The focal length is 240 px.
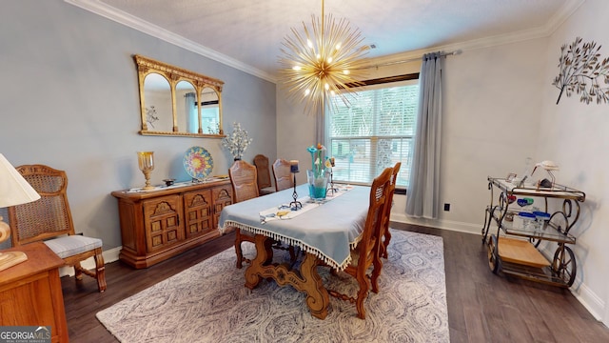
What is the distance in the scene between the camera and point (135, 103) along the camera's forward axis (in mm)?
2689

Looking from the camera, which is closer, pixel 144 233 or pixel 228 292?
pixel 228 292

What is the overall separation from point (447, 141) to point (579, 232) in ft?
5.63

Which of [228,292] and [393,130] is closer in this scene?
[228,292]

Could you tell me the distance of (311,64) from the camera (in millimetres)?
1987

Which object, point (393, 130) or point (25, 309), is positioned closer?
point (25, 309)

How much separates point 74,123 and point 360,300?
2948 mm

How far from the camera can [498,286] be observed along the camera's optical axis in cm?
213

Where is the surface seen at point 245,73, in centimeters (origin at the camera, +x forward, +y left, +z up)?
(409, 101, 166)

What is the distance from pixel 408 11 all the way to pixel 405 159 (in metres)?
2.04

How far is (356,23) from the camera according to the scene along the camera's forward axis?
2.74 metres

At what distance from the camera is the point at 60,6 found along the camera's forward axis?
212 cm

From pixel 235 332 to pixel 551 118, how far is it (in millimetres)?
3817

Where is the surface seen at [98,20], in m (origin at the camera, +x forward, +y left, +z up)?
(2.34, 2.02, 1.48)

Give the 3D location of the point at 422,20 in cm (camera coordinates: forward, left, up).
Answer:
(266, -132, 167)

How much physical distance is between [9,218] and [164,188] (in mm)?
1125

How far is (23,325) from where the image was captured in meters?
1.18

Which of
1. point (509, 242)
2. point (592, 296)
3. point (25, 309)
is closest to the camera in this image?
point (25, 309)

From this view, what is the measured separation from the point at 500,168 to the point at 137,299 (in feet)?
14.1

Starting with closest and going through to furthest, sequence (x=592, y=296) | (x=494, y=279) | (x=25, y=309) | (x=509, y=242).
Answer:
(x=25, y=309), (x=592, y=296), (x=494, y=279), (x=509, y=242)

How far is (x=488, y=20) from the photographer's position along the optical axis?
105 inches

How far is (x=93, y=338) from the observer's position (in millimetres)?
1544

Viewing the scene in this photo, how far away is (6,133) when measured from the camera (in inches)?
75.1
